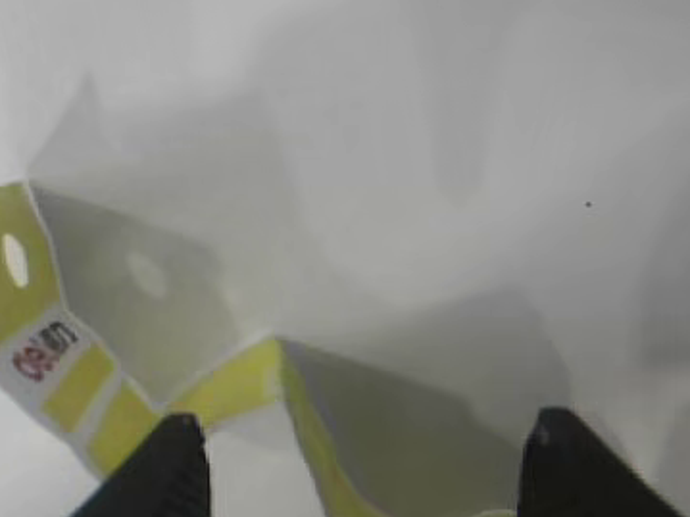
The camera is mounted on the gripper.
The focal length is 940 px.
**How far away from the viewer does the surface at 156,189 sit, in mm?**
Around 153mm

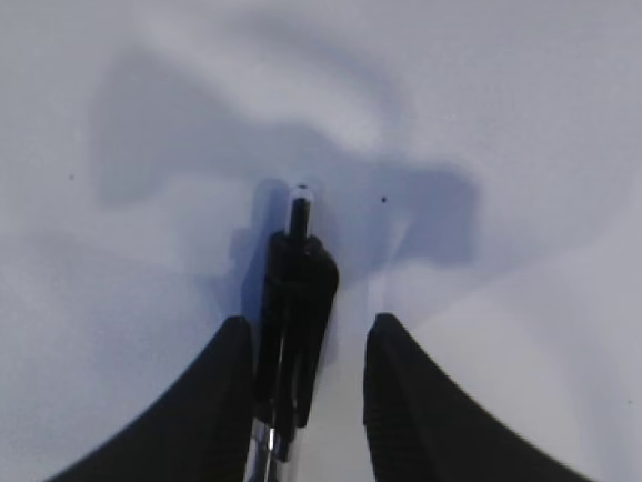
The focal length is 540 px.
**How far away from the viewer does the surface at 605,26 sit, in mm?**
Around 110mm

